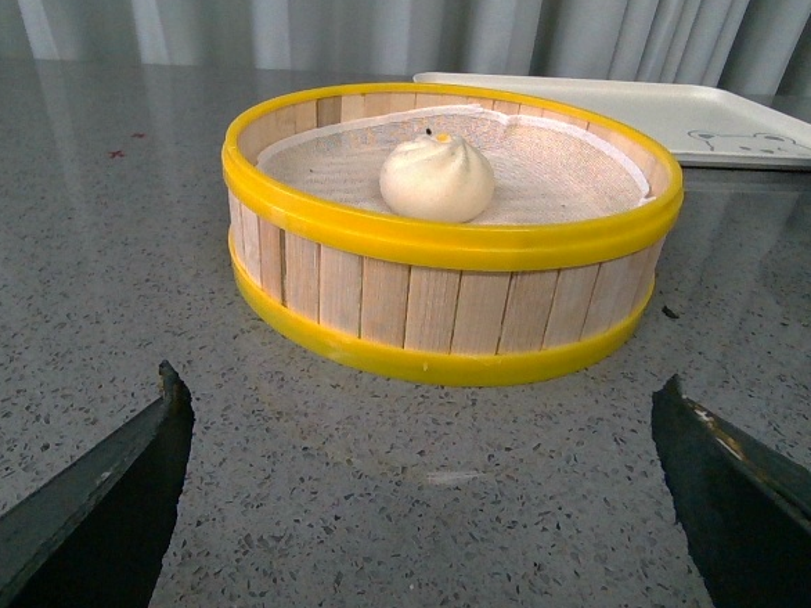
The distance separating the steamer basket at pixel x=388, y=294 from the fingertips is 100 mm.
